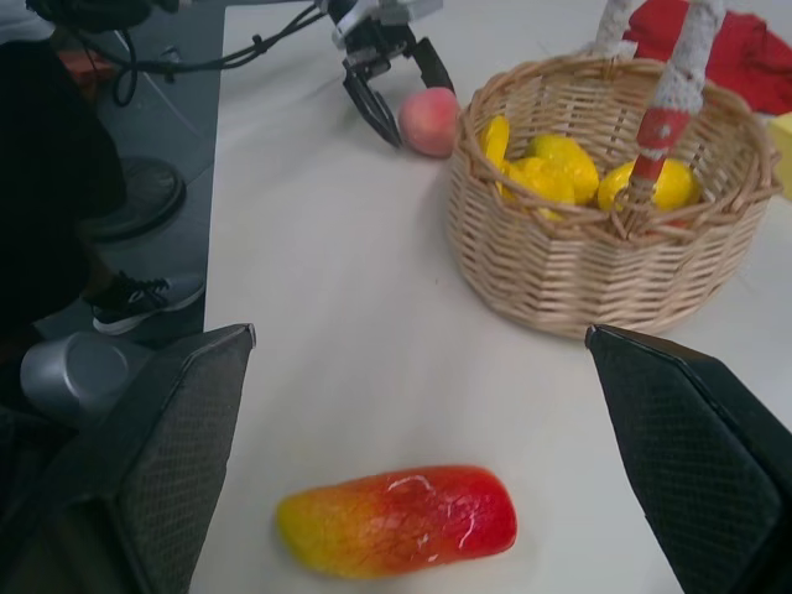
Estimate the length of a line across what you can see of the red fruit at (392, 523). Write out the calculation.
Physical span: about 10.6 cm
Opposite edges: (288, 544), (510, 500)
Span in the image = sqrt((510 - 288)^2 + (544 - 500)^2) = 226 px
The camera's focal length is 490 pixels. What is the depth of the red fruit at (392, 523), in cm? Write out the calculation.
Depth = focal length * physical span / span in the image = 490 * 10.6 / 226 = 23.0 cm
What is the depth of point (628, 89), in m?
0.367
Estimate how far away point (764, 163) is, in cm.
27.9
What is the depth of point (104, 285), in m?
0.995
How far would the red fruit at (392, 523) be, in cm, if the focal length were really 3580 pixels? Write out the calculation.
Depth = focal length * physical span / span in the image = 3580 * 10.6 / 226 = 167.9 cm
